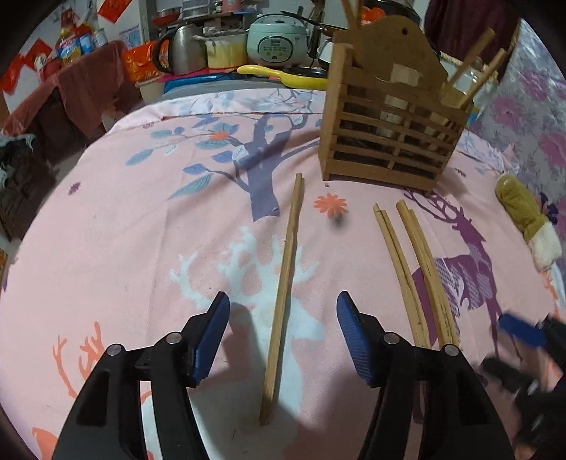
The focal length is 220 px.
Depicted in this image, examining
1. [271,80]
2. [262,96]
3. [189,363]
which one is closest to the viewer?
[189,363]

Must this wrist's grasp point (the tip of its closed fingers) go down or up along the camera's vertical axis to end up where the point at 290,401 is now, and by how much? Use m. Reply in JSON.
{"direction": "down", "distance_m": 0.055}

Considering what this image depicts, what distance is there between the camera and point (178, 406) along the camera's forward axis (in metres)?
0.043

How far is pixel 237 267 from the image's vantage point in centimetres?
14.5

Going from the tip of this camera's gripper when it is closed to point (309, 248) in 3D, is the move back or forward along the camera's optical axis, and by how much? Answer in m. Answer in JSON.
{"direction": "forward", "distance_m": 0.028}

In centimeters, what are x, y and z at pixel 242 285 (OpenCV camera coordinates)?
(-2.7, 2.9, 13.8)

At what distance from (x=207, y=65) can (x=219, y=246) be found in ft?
2.797

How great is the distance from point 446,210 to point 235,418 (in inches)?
11.24

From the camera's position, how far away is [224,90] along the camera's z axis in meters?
0.431

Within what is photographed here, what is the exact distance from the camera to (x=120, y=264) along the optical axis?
0.135 metres

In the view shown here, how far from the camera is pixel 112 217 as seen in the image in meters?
0.162

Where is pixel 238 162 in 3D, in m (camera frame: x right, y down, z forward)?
(-0.047, -0.080, 0.208)

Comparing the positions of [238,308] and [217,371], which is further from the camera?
[238,308]

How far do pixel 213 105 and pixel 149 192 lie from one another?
0.232 meters

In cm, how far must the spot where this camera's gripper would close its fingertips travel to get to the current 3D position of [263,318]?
1.8

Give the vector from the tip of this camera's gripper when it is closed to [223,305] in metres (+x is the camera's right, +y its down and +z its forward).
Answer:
(-0.032, -0.001, -0.023)

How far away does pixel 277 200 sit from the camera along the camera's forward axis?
0.185 meters

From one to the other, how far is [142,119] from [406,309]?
19.09 inches

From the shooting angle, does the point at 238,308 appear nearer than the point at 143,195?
Yes

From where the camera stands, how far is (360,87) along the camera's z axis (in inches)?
5.43

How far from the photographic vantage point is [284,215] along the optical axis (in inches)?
6.91

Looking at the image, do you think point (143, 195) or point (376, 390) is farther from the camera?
point (143, 195)

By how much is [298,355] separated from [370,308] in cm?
5.8

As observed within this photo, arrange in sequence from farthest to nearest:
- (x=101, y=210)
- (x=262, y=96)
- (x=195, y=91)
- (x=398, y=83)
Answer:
(x=195, y=91) > (x=262, y=96) > (x=101, y=210) > (x=398, y=83)

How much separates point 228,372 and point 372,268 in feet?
0.399

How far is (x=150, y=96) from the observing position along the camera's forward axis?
120.0cm

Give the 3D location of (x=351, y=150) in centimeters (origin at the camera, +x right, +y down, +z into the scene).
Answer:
(6.4, -8.5, 18.7)
